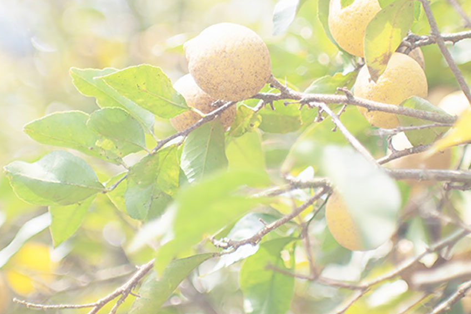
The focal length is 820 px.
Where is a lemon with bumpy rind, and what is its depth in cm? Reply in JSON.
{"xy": [228, 62], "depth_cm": 63.5}
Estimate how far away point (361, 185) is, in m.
0.456
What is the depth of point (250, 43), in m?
0.648
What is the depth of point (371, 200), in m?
0.448
